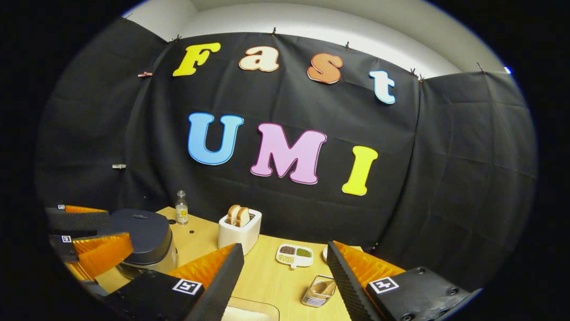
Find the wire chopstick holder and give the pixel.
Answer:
(318,291)

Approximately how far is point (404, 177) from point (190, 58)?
5.299 feet

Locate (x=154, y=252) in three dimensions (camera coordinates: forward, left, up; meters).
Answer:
(0.264, 0.321, -0.247)

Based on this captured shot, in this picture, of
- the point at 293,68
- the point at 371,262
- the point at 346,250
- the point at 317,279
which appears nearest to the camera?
the point at 371,262

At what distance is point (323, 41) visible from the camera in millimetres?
882

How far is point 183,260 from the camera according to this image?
0.452 m

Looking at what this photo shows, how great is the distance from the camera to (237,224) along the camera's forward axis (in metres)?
0.591

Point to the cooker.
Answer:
[142,234]

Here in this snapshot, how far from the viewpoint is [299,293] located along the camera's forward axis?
15.30 inches

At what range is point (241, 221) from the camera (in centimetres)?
59.2

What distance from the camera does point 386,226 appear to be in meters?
0.922

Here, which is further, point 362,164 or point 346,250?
point 362,164

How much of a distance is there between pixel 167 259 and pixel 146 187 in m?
0.744

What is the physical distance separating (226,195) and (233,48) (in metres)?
1.034

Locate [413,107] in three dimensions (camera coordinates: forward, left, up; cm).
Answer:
(91.2, -90.8, 44.2)

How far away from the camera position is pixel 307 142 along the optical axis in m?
0.884

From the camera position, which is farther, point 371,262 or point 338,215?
point 338,215

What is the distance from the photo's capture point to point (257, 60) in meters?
0.854

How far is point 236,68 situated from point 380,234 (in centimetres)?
149.0
